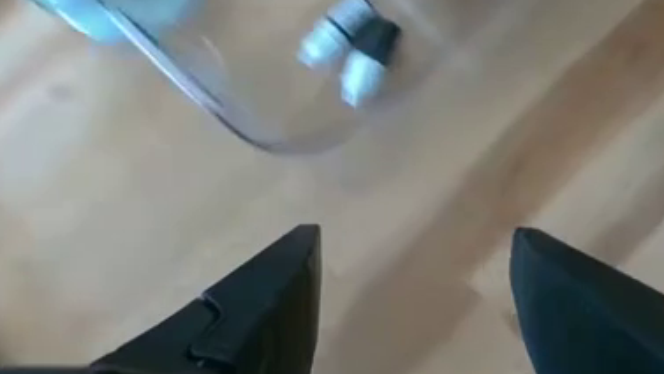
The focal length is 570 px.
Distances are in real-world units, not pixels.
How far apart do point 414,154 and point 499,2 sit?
0.102m

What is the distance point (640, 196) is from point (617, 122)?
0.131ft

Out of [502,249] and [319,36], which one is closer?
[502,249]

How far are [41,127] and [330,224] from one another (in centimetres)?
19.2

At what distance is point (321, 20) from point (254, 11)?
0.143 ft

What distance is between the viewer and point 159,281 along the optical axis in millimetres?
317

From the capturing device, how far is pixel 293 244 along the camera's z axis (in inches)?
3.77

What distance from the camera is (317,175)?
31.3 centimetres

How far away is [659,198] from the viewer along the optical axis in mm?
271

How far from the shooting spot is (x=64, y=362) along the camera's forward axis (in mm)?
316

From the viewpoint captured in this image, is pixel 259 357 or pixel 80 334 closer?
pixel 259 357

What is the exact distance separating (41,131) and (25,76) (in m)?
0.042

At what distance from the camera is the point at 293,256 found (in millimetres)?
90

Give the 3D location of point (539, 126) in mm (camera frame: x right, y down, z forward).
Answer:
(110, -32, 293)

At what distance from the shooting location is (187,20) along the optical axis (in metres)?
0.356

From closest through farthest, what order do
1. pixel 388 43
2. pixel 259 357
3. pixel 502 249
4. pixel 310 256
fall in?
pixel 259 357, pixel 310 256, pixel 502 249, pixel 388 43

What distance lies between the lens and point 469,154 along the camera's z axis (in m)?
0.297

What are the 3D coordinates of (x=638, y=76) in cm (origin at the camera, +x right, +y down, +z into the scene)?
(16.2, -5.8, 28.7)

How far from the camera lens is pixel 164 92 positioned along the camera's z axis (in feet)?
1.138

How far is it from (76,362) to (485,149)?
24.3cm

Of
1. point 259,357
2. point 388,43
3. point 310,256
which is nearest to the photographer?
point 259,357

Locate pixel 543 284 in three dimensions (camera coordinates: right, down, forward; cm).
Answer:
(3.4, 1.6, 9.0)

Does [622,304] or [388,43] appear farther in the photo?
[388,43]
